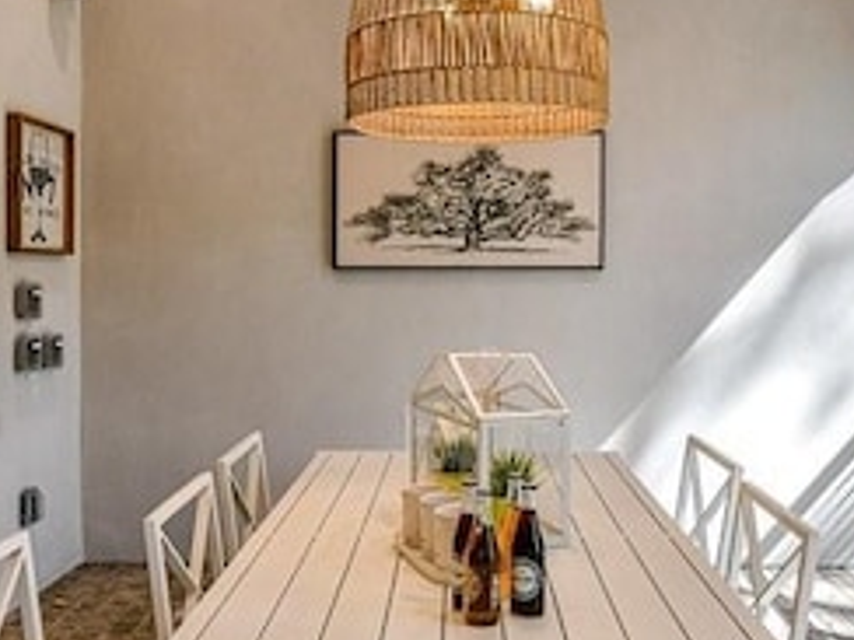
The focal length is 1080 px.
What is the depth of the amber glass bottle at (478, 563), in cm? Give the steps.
Edge pixels: (478, 514), (478, 626)
Real span ≈ 18.5 cm
Apparent span = 626 − 514 = 112 px
Depth = focal length × real span ÷ apparent span = 1080 × 18.5 ÷ 112 = 178.4 cm
